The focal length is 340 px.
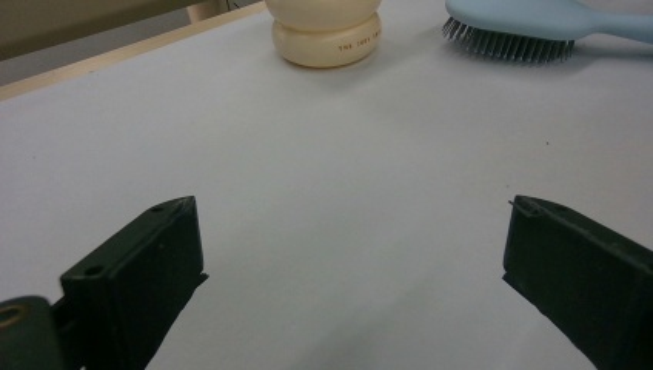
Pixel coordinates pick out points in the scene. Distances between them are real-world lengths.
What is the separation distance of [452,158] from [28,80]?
428 millimetres

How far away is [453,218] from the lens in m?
0.18

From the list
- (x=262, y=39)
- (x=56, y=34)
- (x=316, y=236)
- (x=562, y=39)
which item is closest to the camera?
(x=316, y=236)

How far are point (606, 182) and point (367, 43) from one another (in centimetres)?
20.2

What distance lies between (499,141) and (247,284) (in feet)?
0.60

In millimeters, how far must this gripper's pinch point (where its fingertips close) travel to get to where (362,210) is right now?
80

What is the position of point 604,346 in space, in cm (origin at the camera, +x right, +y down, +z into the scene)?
(5.3, 3.1, 6.4)

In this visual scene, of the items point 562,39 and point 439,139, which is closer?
point 439,139

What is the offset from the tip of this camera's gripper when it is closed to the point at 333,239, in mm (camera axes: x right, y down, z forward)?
(-6, 22, 66)

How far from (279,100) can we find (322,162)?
8.4cm

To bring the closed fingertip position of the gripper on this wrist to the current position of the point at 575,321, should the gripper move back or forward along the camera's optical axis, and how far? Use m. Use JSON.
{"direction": "back", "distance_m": 0.043}

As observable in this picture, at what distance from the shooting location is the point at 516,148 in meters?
0.22

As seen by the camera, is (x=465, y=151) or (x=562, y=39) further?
(x=562, y=39)

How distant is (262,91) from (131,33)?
4.937 feet

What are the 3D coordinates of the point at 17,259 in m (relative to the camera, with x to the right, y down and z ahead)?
(-0.171, 0.041, 0.184)

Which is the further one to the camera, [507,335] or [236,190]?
[236,190]

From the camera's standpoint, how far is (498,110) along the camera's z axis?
0.810 feet

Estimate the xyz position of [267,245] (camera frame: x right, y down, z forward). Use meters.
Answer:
(-0.032, 0.032, 0.180)

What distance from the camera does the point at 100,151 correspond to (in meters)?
0.25

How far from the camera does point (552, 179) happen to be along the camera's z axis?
197 millimetres

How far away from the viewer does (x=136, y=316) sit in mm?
66

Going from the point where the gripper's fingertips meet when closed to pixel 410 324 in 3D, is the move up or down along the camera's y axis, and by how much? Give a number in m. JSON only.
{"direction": "down", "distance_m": 0.054}

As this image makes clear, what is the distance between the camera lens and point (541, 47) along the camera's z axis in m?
0.28

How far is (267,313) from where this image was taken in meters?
0.15

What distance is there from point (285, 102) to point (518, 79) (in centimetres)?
19.3

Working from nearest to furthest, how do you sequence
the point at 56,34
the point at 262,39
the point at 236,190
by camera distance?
the point at 236,190
the point at 262,39
the point at 56,34

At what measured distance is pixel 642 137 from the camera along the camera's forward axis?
0.22m
